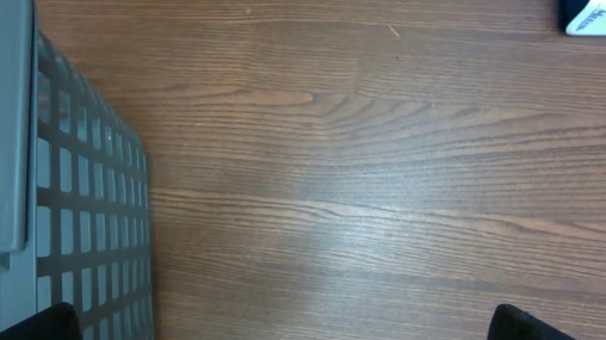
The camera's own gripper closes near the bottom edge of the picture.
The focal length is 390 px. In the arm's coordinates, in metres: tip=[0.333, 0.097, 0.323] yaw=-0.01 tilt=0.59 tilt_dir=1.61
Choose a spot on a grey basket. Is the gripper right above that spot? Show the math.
Grey basket: at (23, 205)
Where the gripper would land: (287, 261)
Error right in the image ≈ -0.110 m
Error up in the image ≈ 0.035 m
Image right, in the arm's axes = (cos(yaw), sin(yaw)) = (cos(-0.01), sin(-0.01)) = (1.000, -0.010)
Image up, in the arm's axes = (-sin(yaw), cos(yaw)) = (0.010, 1.000)
Move = error right · image right + error up · image up = -0.110 · (1.000, -0.010) + 0.035 · (0.010, 1.000) = (-0.110, 0.036) m
Target = tip + move = (0.333, 0.097) + (-0.110, 0.036) = (0.223, 0.133) m
Length of the move = √((-0.110)² + 0.036²) = 0.116 m
Lined up (within 0.02 m)? 0.116 ≥ 0.02, so no
